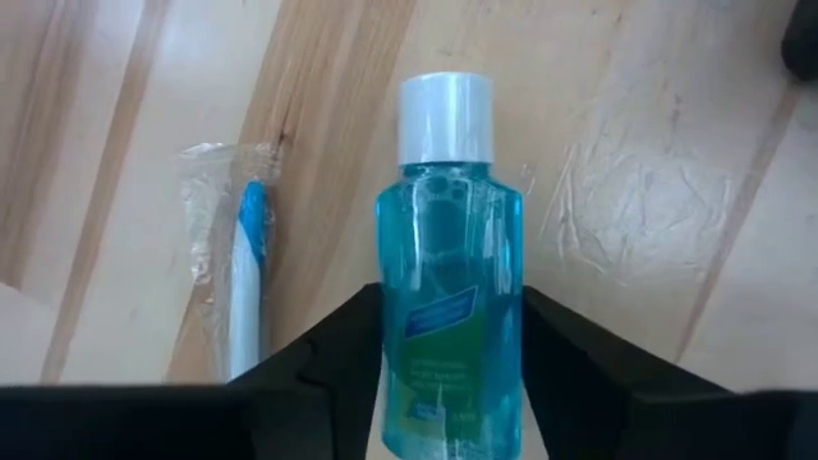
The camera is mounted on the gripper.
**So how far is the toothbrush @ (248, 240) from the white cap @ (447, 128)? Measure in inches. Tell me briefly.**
The distance is about 2.3 in.

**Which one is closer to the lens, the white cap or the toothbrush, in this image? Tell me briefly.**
The white cap is closest.

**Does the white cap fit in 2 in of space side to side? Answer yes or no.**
yes

